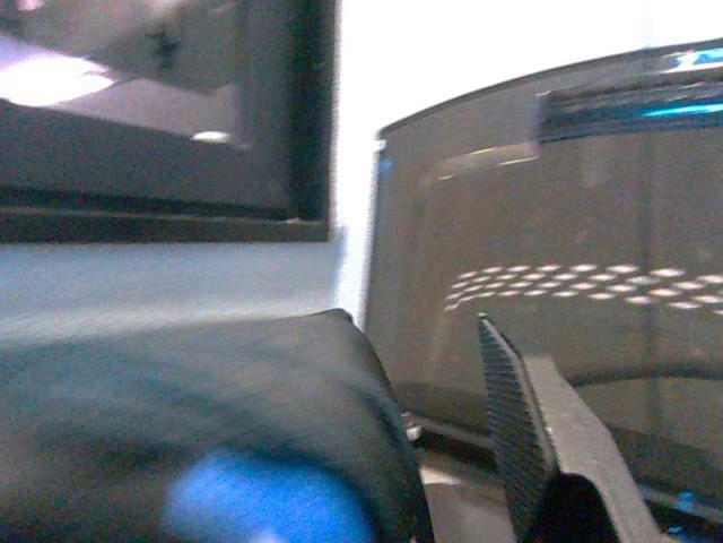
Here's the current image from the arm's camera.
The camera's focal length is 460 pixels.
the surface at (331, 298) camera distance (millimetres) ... 607
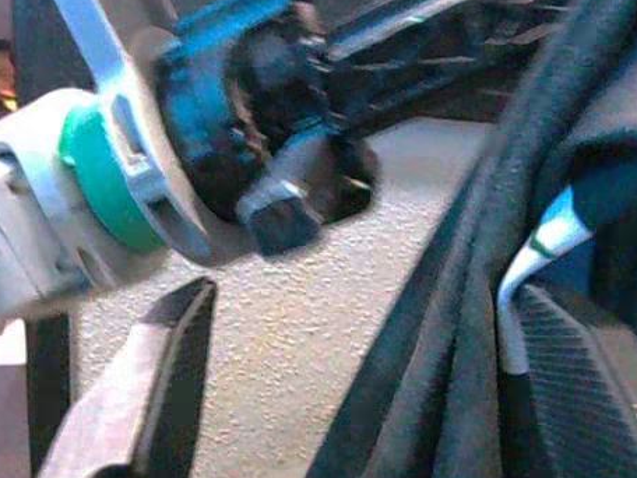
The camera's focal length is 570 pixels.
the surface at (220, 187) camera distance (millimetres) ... 130
